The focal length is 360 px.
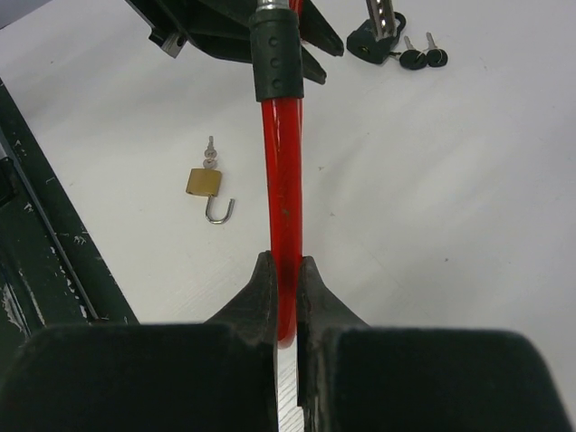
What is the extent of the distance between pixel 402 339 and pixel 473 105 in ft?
1.555

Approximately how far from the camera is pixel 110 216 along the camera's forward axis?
0.432 meters

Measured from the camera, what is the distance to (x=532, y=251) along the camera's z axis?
0.355m

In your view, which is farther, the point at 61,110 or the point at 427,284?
the point at 61,110

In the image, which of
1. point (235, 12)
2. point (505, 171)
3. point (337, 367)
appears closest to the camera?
point (337, 367)

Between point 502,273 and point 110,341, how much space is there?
39.6cm

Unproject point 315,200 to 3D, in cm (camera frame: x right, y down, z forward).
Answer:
(3.2, -1.7, 40.6)

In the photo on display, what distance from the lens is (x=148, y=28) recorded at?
55.3 centimetres

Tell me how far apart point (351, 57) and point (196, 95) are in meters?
0.219

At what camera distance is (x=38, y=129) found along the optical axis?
0.501 meters

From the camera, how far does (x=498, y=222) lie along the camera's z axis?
37.1 cm

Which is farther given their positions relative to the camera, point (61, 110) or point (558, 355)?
point (61, 110)

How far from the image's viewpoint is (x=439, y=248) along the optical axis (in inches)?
14.50

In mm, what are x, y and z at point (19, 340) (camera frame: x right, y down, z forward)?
(-290, 135, 381)

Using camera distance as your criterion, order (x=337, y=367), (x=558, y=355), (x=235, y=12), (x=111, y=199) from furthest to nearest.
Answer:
(x=111, y=199)
(x=558, y=355)
(x=235, y=12)
(x=337, y=367)

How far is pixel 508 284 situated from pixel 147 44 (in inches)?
22.73

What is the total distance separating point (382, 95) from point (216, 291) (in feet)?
1.031

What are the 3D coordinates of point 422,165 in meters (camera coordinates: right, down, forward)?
(0.155, -0.058, 0.407)

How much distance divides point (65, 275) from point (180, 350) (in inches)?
17.88

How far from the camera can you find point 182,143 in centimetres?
46.0

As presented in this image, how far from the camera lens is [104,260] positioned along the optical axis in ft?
1.346

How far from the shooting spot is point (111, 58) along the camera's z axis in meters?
0.538

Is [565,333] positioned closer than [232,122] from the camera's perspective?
Yes
